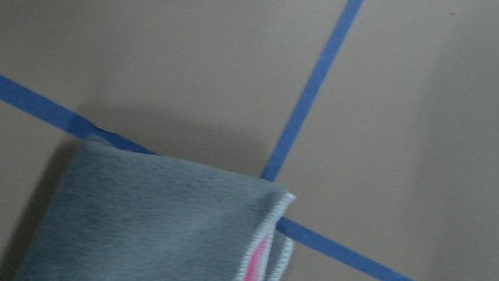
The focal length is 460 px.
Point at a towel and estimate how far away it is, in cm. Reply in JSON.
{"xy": [143, 232], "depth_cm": 21.9}
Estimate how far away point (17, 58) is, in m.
0.214
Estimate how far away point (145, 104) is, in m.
0.241
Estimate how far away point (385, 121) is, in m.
0.313
